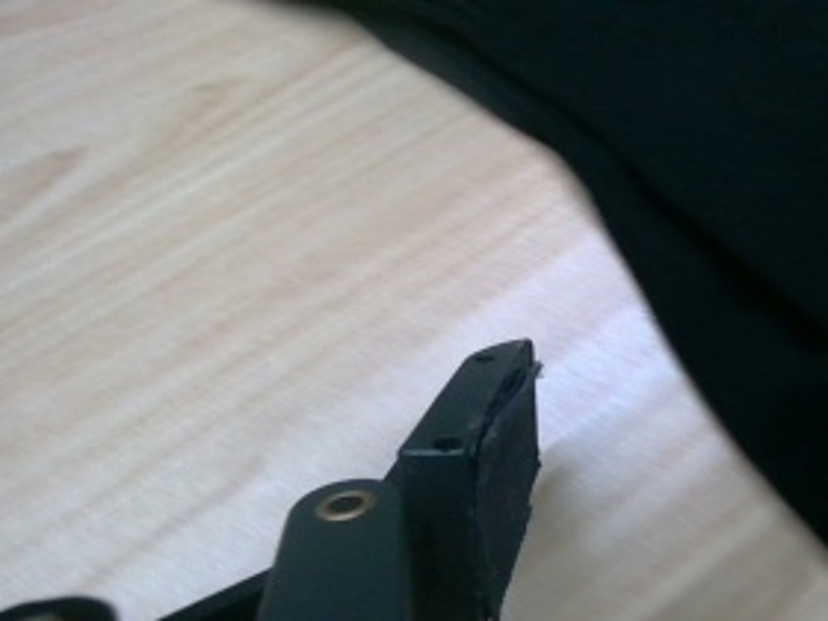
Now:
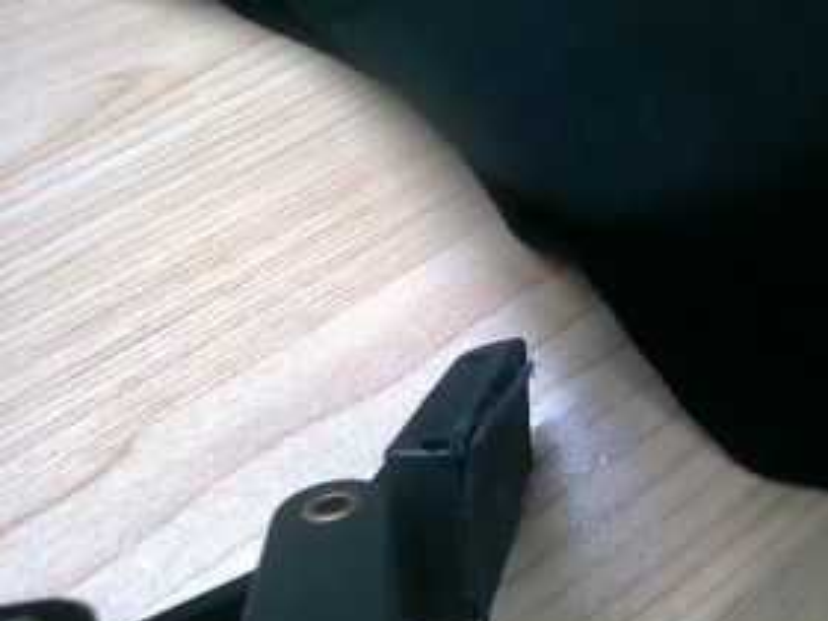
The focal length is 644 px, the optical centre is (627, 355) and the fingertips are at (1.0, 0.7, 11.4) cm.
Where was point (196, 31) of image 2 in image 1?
[278, 40]
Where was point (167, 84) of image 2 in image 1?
[254, 95]
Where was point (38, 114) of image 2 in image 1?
[131, 126]
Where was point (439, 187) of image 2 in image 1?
[529, 203]
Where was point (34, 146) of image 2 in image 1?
[131, 160]
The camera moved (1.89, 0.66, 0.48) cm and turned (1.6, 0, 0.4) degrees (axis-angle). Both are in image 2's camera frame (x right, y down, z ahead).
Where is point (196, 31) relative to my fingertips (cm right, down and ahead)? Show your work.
Match in image 1: (278, 40)
Lens distortion: small
With the camera's turn undone = (278, 40) rotated by (-1.6, 0, -0.4) degrees = (280, 64)
Shift in x = 280 − 196 = 84 px
Pixels from centre = 280 − 627 = -347 px
Depth = (focal length × move right − pixels from centre × move ahead) ÷ shift = (644 × 1.89 − (-347) × 0.48) ÷ 84 = (1217.16 − (-166.56)) ÷ 84 = 1383.72 ÷ 84 = 16.5 cm
Right of the camera ≈ -11.2 cm
Down from the camera ≈ -8.4 cm
Offset = (right, down, depth) − fingertips = (-11.2, -8.4, 16.5) − (1.0, 0.7, 11.4) = (-12.2, -9.1, 5.1) cm
Between the fingers? no
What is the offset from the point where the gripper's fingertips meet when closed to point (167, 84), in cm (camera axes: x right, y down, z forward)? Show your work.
Match in image 1: (254, 95)
Lens distortion: small
With the camera's turn undone = (254, 95) rotated by (-1.6, 0, -0.4) degrees = (256, 118)
Shift in x = 256 − 167 = 89 px
Pixels from centre = 256 − 627 = -371 px
Depth = (focal length × move right − pixels from centre × move ahead) ÷ shift = (644 × 1.89 − (-371) × 0.48) ÷ 89 = (1217.16 − (-178.08)) ÷ 89 = 1395.24 ÷ 89 = 15.7 cm
Right of the camera ≈ -11.4 cm
Down from the camera ≈ -6.7 cm
Offset = (right, down, depth) − fingertips = (-11.4, -6.7, 15.7) − (1.0, 0.7, 11.4) = (-12.4, -7.4, 4.3) cm
Between the fingers? no
